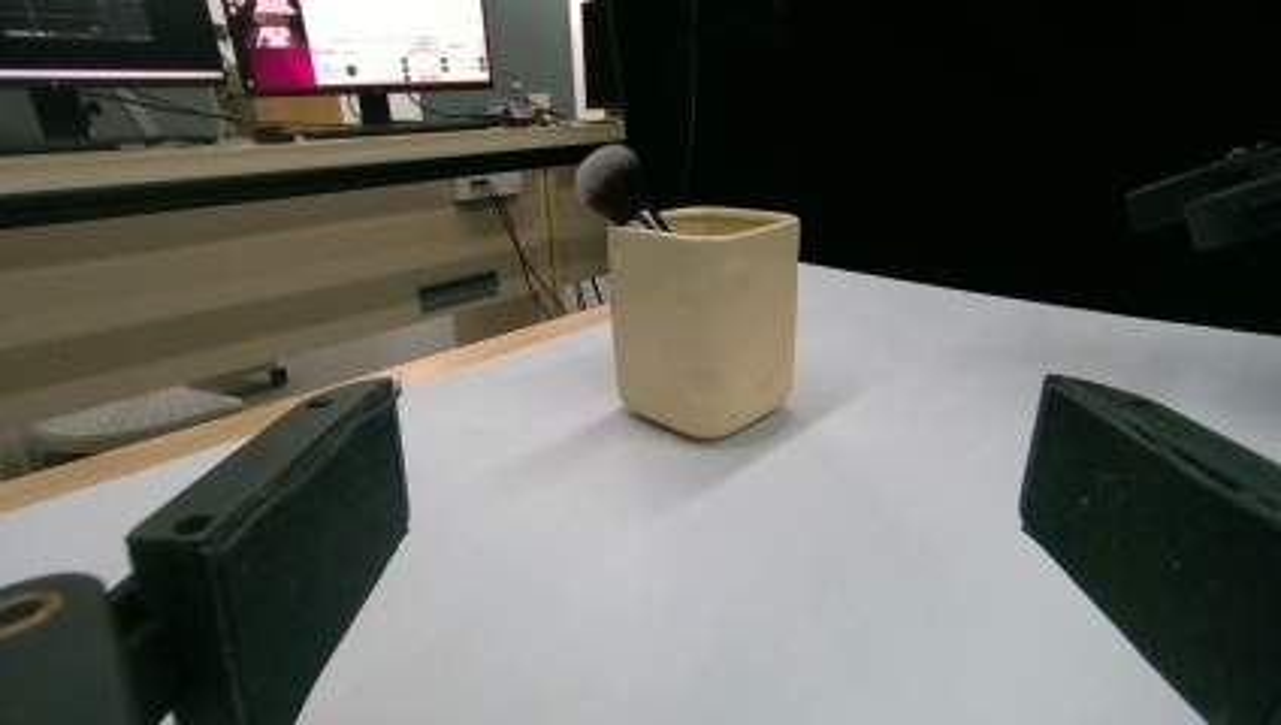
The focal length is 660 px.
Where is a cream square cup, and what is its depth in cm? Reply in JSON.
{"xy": [705, 276], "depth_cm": 30.8}
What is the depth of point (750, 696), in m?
0.198
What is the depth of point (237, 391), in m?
1.924
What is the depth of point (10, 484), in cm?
37.3
